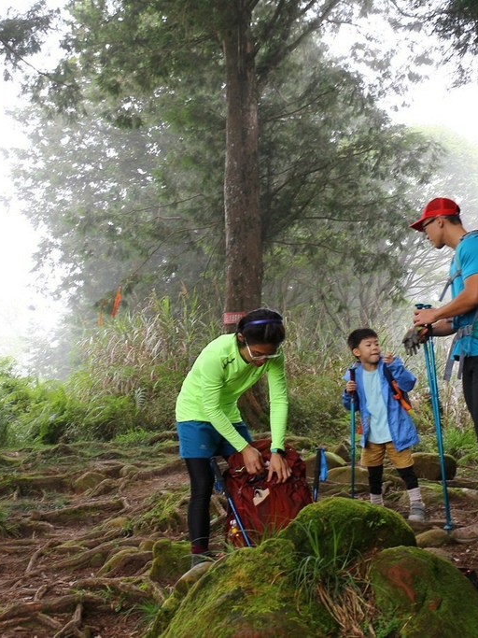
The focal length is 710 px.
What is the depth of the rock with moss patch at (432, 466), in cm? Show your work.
Opposite edges: (413, 465), (456, 468)
Physical span ≈ 37.4 cm
Span in the image = √((456 − 413)² + (468 − 465)²) = 43 px
Depth = focal length × physical span / span in the image = 710 × 37.4 / 43 = 617.5 cm
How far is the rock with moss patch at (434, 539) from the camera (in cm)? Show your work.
Opposite edges: (417, 545), (449, 534)
Physical span ≈ 18.8 cm
Span in the image = √((449 − 417)² + (545 − 534)²) = 34 px
Depth = focal length × physical span / span in the image = 710 × 18.8 / 34 = 392.6 cm
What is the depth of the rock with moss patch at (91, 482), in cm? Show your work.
Opposite edges: (75, 492), (102, 473)
Physical span ≈ 34.1 cm
Span in the image = √((102 − 75)² + (492 − 473)²) = 33 px
Depth = focal length × physical span / span in the image = 710 × 34.1 / 33 = 733.7 cm
